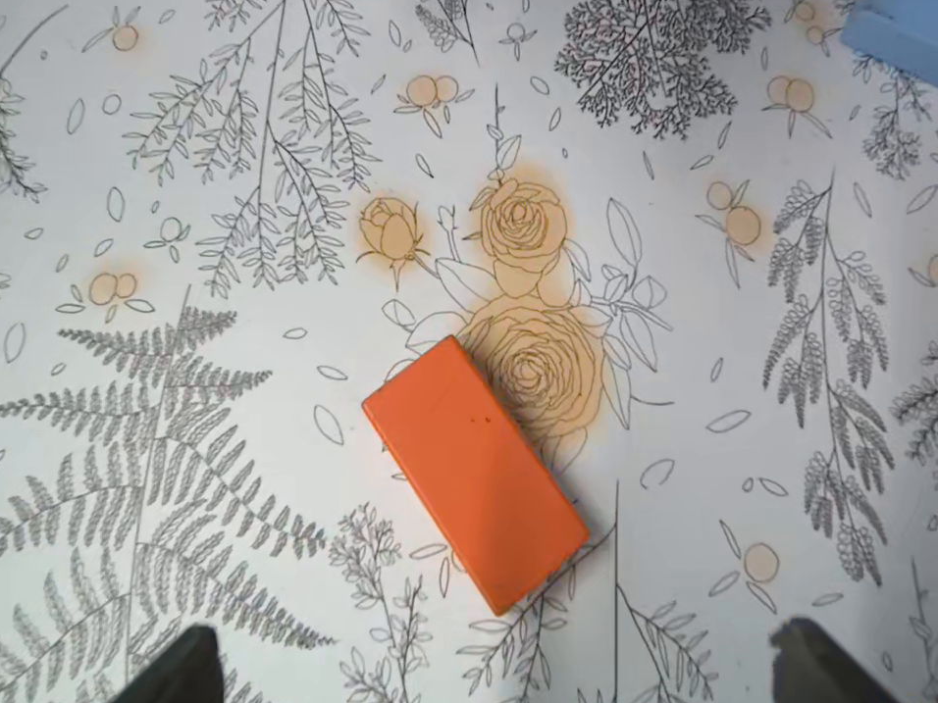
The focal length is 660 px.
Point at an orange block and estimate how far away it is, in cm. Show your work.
Pixel: (512, 527)
Endpoints: (427, 507), (525, 440)
Span in pixels = √((525 − 427)² + (507 − 440)²) = 119 px
Actual span ≈ 2.9 cm
Depth = focal length × actual span / span in pixels = 660 × 2.9 / 119 = 16.1 cm
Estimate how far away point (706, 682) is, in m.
0.167
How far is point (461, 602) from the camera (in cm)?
17.1
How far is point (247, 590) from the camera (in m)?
0.171
